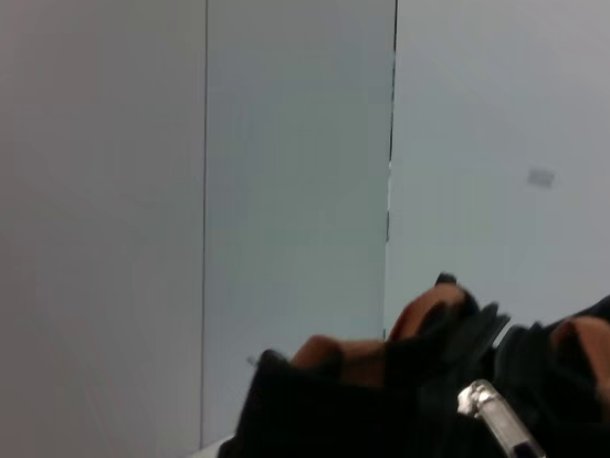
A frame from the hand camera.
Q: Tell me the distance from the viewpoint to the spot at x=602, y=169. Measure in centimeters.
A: 81.6
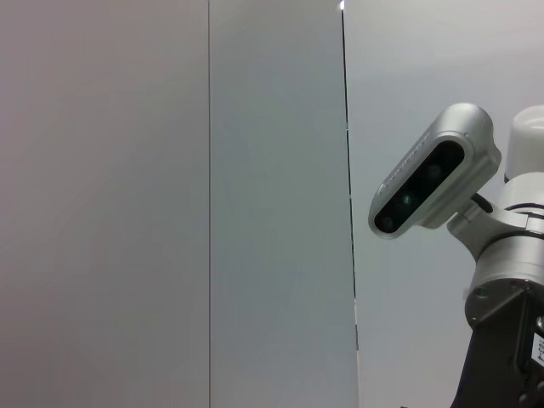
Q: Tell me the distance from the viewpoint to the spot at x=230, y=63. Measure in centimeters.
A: 68.4
